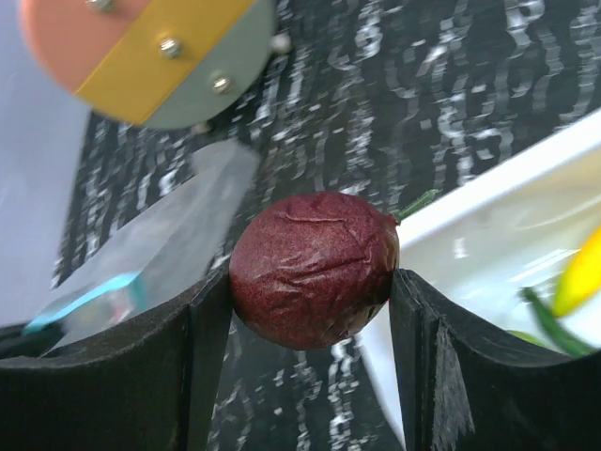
distance from the surface at (409,314) to the surface at (467,106) ... 0.336m
distance from the surface at (576,303) to the surface at (348,112) ... 0.295m
distance from the surface at (93,413) to the surface at (594,228) ... 0.345m
the surface at (348,112) or the surface at (467,106) farther away ... the surface at (348,112)
